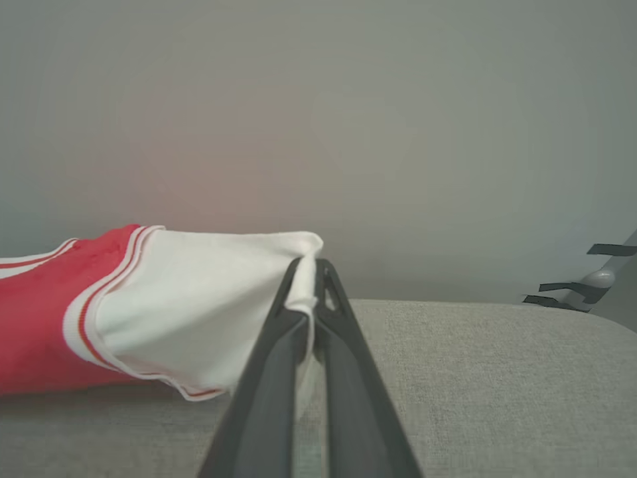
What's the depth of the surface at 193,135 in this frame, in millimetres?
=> approx. 352 millimetres
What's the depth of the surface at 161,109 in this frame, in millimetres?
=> approx. 331 millimetres
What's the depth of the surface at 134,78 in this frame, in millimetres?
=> approx. 308 millimetres
